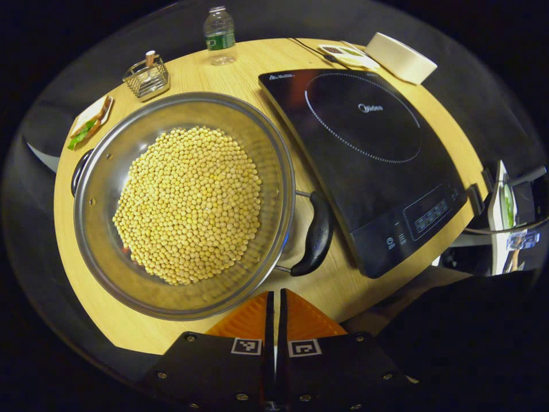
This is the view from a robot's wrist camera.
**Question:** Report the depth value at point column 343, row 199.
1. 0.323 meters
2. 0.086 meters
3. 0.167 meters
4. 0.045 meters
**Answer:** 3. 0.167 meters

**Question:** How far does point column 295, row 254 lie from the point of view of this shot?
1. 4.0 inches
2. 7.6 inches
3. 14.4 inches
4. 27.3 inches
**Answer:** 2. 7.6 inches

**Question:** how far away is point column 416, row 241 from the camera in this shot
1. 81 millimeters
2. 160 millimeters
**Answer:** 2. 160 millimeters

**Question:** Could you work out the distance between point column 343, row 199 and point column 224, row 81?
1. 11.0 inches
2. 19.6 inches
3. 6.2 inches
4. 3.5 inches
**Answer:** 1. 11.0 inches

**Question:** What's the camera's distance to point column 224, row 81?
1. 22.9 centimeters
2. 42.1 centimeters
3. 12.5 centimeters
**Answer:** 1. 22.9 centimeters

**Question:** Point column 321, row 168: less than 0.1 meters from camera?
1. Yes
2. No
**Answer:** 2. No

